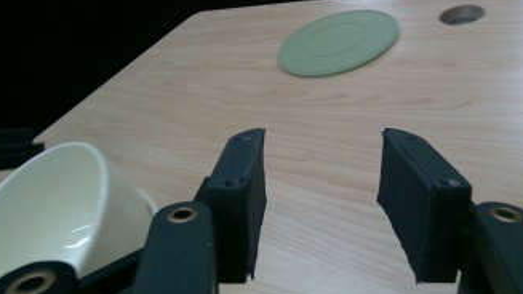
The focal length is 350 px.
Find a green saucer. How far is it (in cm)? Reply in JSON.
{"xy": [349, 37], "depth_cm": 44.7}
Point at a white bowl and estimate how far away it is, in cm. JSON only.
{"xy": [66, 213], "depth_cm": 22.3}
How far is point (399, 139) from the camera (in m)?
0.094
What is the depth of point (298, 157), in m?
0.322
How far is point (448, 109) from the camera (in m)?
0.304
